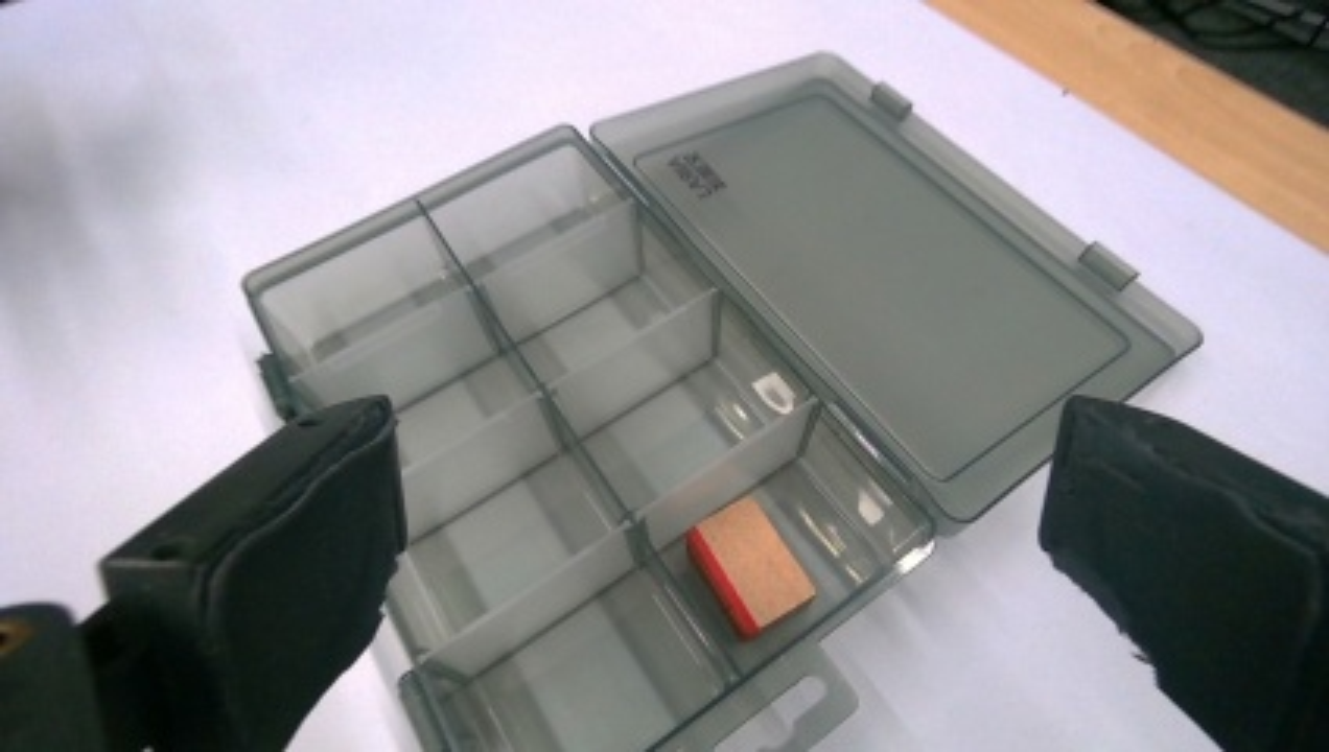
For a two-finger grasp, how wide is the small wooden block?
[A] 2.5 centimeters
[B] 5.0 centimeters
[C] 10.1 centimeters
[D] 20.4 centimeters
A
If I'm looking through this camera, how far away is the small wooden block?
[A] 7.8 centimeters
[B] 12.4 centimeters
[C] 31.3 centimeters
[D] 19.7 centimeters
D
